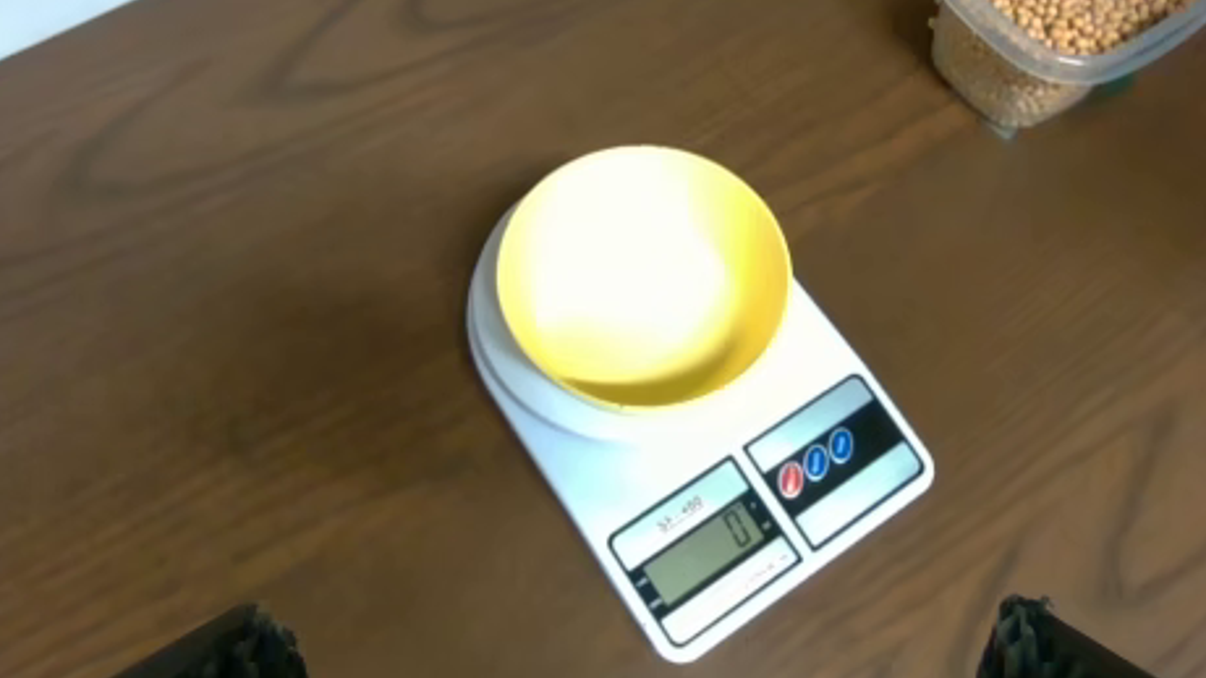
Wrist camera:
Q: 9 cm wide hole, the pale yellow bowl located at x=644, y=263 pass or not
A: no
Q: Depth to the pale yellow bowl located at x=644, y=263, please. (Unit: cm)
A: Maybe 39.4 cm.
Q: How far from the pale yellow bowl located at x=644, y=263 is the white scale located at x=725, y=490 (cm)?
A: Roughly 11.0 cm.
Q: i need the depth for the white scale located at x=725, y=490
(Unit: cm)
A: 37.6 cm.
